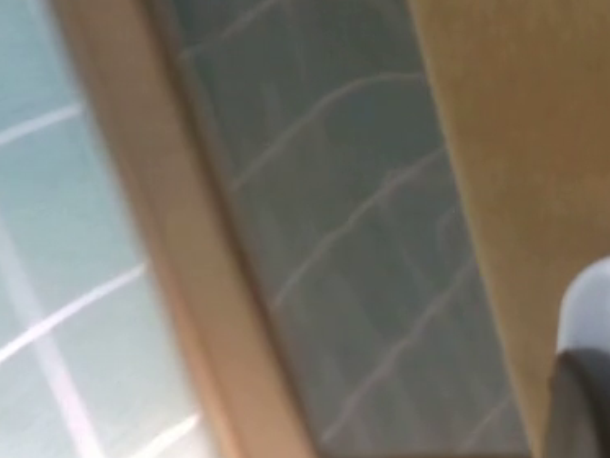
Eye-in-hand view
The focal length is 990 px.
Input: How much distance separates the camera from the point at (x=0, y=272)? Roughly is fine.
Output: 224 mm.
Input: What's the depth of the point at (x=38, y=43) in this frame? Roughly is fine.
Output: 244 mm.
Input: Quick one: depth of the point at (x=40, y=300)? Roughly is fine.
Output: 232 mm.
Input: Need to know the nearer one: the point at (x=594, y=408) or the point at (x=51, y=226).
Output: The point at (x=594, y=408).
